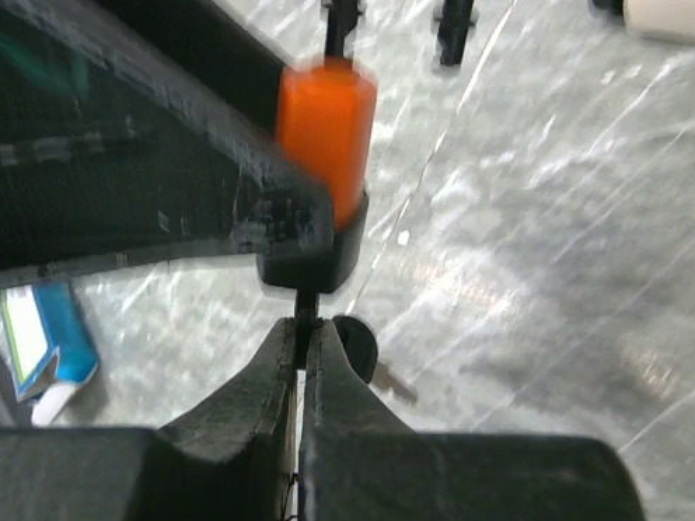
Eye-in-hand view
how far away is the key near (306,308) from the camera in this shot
roughly 139 mm
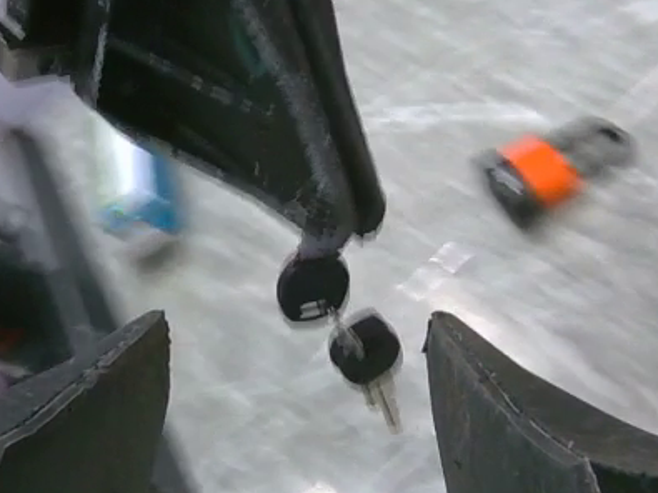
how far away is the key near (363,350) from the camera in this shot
roughly 203 mm
